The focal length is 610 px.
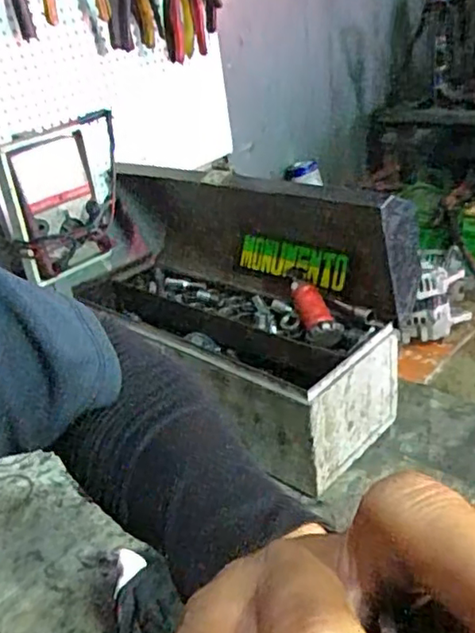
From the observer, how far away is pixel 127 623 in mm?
595

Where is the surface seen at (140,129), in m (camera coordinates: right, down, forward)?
(-0.158, -0.306, 0.997)

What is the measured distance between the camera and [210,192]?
33.20 inches

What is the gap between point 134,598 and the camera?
0.608 m

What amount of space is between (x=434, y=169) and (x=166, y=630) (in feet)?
4.149

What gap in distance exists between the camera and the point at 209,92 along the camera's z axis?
108.5 centimetres

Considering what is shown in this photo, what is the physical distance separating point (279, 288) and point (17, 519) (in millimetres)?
465

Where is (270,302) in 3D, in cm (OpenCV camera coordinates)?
(4.7, -2.1, 88.1)

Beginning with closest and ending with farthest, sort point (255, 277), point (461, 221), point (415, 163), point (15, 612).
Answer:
point (15, 612), point (255, 277), point (461, 221), point (415, 163)

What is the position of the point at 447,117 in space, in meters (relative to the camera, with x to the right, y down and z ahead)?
(0.491, -0.467, 1.440)

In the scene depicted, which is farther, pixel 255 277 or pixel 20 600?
pixel 255 277

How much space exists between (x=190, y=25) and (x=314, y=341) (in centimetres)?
57.7

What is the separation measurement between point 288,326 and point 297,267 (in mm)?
120

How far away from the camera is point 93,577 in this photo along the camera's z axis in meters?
0.655

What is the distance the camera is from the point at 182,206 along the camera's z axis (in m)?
0.884

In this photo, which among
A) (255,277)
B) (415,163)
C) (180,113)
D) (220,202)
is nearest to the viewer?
(220,202)

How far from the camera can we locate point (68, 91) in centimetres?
89.8

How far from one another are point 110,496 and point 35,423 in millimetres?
63

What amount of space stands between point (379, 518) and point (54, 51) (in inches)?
35.46

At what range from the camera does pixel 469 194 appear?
1.286m

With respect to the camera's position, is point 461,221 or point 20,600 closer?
point 20,600

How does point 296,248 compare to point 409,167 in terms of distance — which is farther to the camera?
point 409,167

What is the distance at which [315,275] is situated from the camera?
2.896 feet
